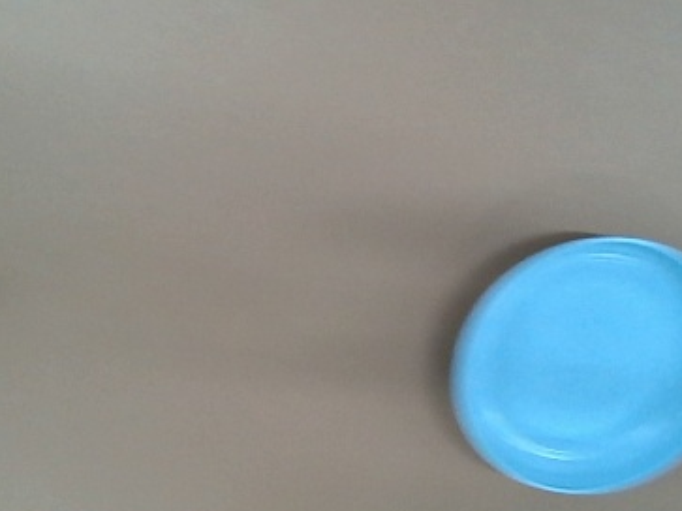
Prompt: Camera-to-point (510, 106) range? Roughly is fine.
Response: 490 millimeters

Prompt: Give the depth of point (570, 260) relative to the camera. Roughly is fine.
Response: 507 millimeters

Prompt: Does the gap between the lens and point (222, 464) exceed 900 millimeters? Return a boolean.
Response: False

Prompt: How far is point (592, 228) from where the picture was taken? Roughly is fine.
Response: 511 millimeters

Prompt: I need to know if point (404, 399) is closer than 200 millimeters to the camera. Return a boolean.
Response: False

Prompt: Tell me the distance from the viewpoint to point (463, 247). Roughly is fine.
Response: 512 millimeters

Prompt: Calculate the distance from point (404, 399) to point (145, 510). Roughly is fine.
Response: 222 millimeters

Prompt: Can you tell how far point (145, 510) is from the camera? Roughly is fine.
Response: 557 millimeters

